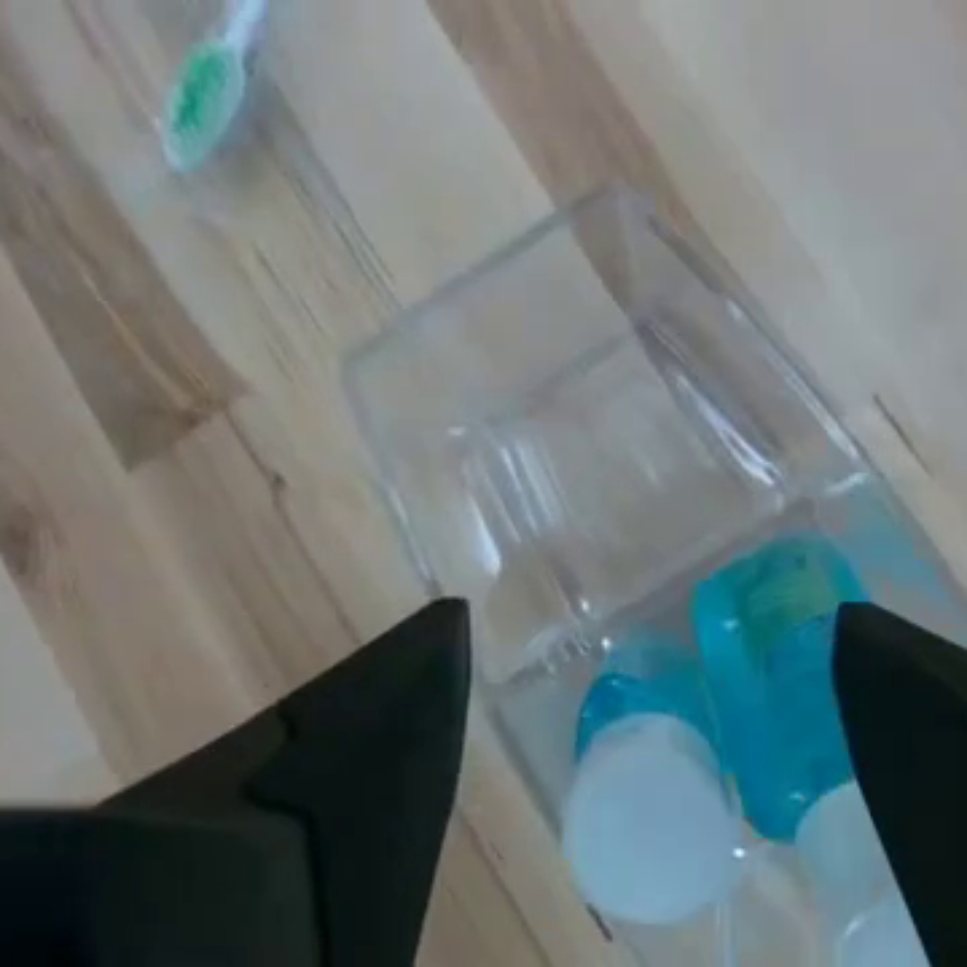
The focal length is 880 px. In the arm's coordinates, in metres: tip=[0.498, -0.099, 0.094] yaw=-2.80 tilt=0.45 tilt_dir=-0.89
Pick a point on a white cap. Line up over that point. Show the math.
White cap: pixel (651, 820)
Where the gripper would land: (680, 592)
Gap right in the picture ≈ -0.001 m
Gap up in the picture ≈ -0.027 m
Picture right, in the arm's axes = (cos(yaw), sin(yaw)) = (cos(-2.80), sin(-2.80)) = (-0.942, -0.335)
Picture up, in the arm's axes = (-sin(yaw), cos(yaw)) = (0.335, -0.942)
Move = gap right × picture right + gap up × picture up = -0.001 × (-0.942, -0.335) + (-0.027) × (0.335, -0.942) = (-0.008, 0.026) m
Target = tip + move = (0.498, -0.099) + (-0.008, 0.026) = (0.490, -0.073) m
Length of the move = √((-0.008)² + 0.026²) = 0.027 m
Lined up already (within 0.02 m)? 0.027 ≥ 0.02, so no
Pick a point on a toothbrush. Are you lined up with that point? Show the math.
Toothbrush: pixel (208, 89)
Where the gripper would land: (680, 592)
Gap right in the picture ≈ -0.114 m
Gap up in the picture ≈ 0.123 m
Picture right, in the arm's axes = (cos(yaw), sin(yaw)) = (cos(-2.80), sin(-2.80)) = (-0.942, -0.335)
Picture up, in the arm's axes = (-sin(yaw), cos(yaw)) = (0.335, -0.942)
Move = gap right × picture right + gap up × picture up = -0.114 × (-0.942, -0.335) + 0.123 × (0.335, -0.942) = (0.149, -0.078) m
Target = tip + move = (0.498, -0.099) + (0.149, -0.078) = (0.647, -0.177) m
Length of the move = √(0.149² + (-0.078)²) = 0.168 m
Lined up (within 0.02 m)? 0.168 ≥ 0.02, so no
